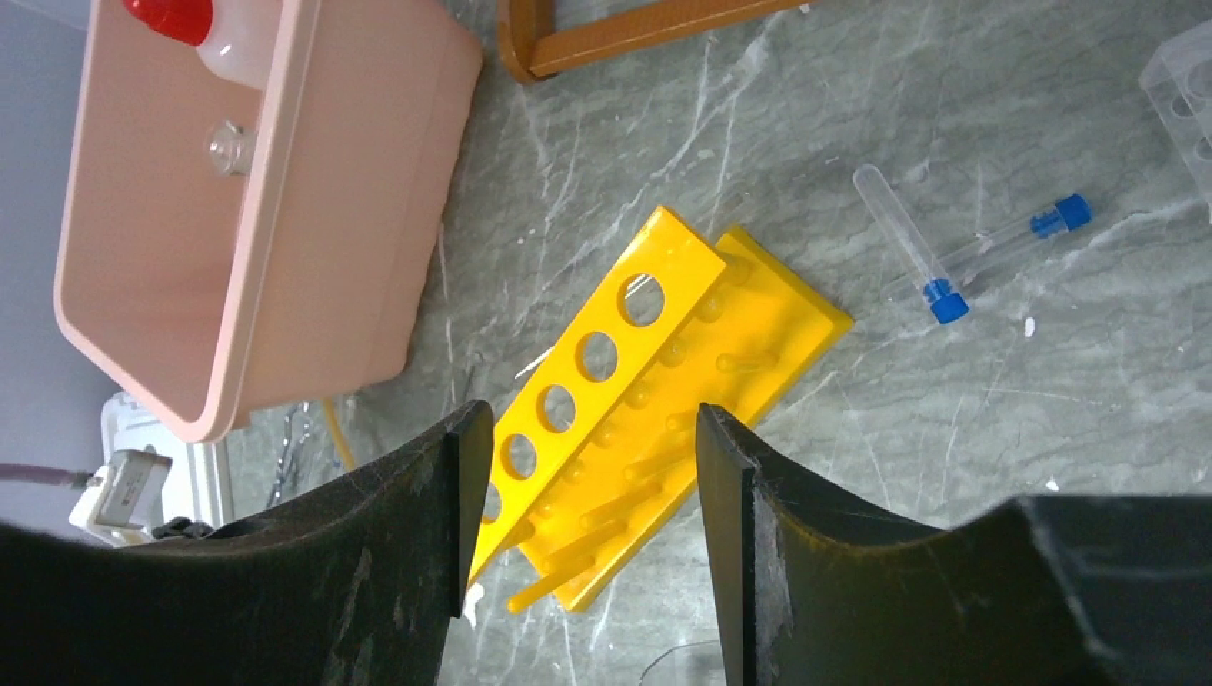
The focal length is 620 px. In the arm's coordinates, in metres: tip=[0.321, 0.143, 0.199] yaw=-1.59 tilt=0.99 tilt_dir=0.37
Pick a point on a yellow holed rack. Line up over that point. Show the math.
Yellow holed rack: at (746, 327)
Going straight down, the gripper lands at: (790, 383)
Offset right in the picture ≈ -0.021 m
Offset up in the picture ≈ 0.028 m
Picture right, in the arm's axes = (cos(yaw), sin(yaw)) = (cos(-1.59), sin(-1.59)) = (-0.019, -1.000)
Picture up, in the arm's axes = (-sin(yaw), cos(yaw)) = (1.000, -0.019)
Move = offset right × picture right + offset up × picture up = -0.021 × (-0.019, -1.000) + 0.028 × (1.000, -0.019) = (0.028, 0.020) m
New position = tip + move = (0.321, 0.143) + (0.028, 0.020) = (0.349, 0.163) m
Length of the move = √(0.028² + 0.020²) = 0.034 m
Already lined up (within 0.02 m)? 0.034 ≥ 0.02, so no
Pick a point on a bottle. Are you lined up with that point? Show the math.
Bottle: at (242, 39)
Going straight down, the gripper lands at: (790, 383)
Offset right in the picture ≈ -0.305 m
Offset up in the picture ≈ 0.207 m
Picture right, in the arm's axes = (cos(yaw), sin(yaw)) = (cos(-1.59), sin(-1.59)) = (-0.019, -1.000)
Picture up, in the arm's axes = (-sin(yaw), cos(yaw)) = (1.000, -0.019)
Move = offset right × picture right + offset up × picture up = -0.305 × (-0.019, -1.000) + 0.207 × (1.000, -0.019) = (0.213, 0.301) m
New position = tip + move = (0.321, 0.143) + (0.213, 0.301) = (0.534, 0.444) m
Length of the move = √(0.213² + 0.301²) = 0.369 m
Lined up (within 0.02 m)? 0.369 ≥ 0.02, so no
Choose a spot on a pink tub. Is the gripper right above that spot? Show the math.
Pink tub: at (237, 282)
Going straight down, the gripper lands at: (790, 383)
Offset right in the picture ≈ -0.234 m
Offset up in the picture ≈ 0.051 m
Picture right, in the arm's axes = (cos(yaw), sin(yaw)) = (cos(-1.59), sin(-1.59)) = (-0.019, -1.000)
Picture up, in the arm's axes = (-sin(yaw), cos(yaw)) = (1.000, -0.019)
Move = offset right × picture right + offset up × picture up = -0.234 × (-0.019, -1.000) + 0.051 × (1.000, -0.019) = (0.055, 0.233) m
New position = tip + move = (0.321, 0.143) + (0.055, 0.233) = (0.376, 0.376) m
Length of the move = √(0.055² + 0.233²) = 0.239 m
Lined up (within 0.02 m)? 0.239 ≥ 0.02, so no
